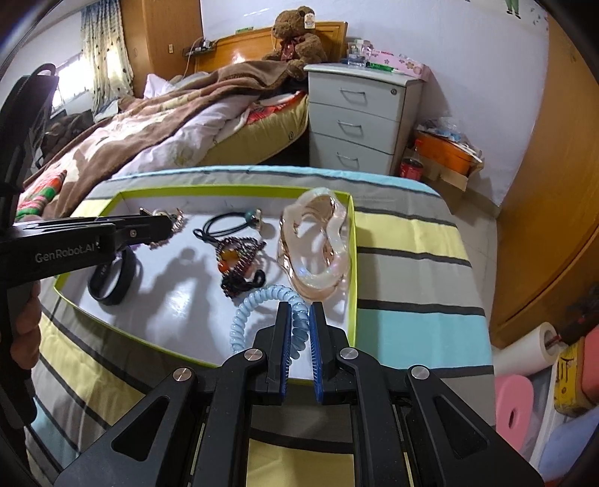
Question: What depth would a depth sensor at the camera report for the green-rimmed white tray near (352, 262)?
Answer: 0.149 meters

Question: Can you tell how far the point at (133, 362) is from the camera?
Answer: 0.128 meters

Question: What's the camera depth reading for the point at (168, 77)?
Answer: 1.307 meters

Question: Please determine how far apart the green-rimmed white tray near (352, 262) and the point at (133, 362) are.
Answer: 0.181 meters

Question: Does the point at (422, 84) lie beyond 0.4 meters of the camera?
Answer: yes

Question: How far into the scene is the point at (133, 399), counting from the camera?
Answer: 0.110 meters

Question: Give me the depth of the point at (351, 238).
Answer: 0.160 meters

